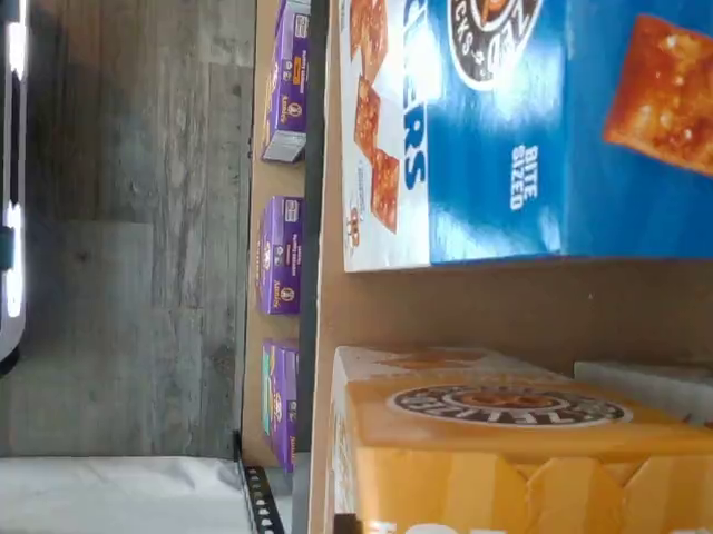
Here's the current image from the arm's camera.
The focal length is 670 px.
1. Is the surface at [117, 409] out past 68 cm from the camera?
Yes
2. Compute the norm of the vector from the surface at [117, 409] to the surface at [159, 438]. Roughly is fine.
7 cm
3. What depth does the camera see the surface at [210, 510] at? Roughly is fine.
93 cm
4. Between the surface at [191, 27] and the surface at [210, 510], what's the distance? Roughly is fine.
71 cm
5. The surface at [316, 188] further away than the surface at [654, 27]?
Yes
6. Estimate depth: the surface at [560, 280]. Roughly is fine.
36 cm
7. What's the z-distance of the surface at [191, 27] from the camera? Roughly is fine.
102 cm
